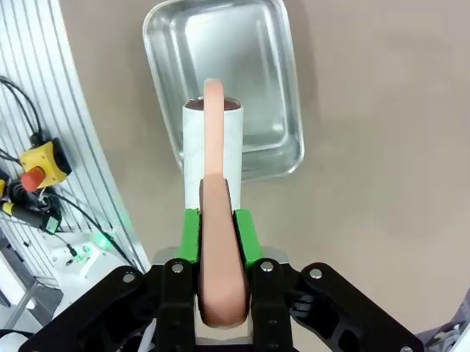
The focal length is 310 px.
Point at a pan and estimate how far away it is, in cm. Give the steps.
Pixel: (262, 30)
Edge pixels: (157, 97), (296, 74)
Size in the image = √((296 − 157)² + (97 − 74)²) = 141 px
Physical size ≈ 12.8 cm
Depth = focal length × physical size ÷ size in the image = 310 × 12.8 ÷ 141 = 28.1 cm
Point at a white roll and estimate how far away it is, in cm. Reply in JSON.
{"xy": [195, 153], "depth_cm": 19.4}
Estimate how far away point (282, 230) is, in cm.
40.1
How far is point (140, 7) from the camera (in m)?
0.296
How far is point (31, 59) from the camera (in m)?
0.480
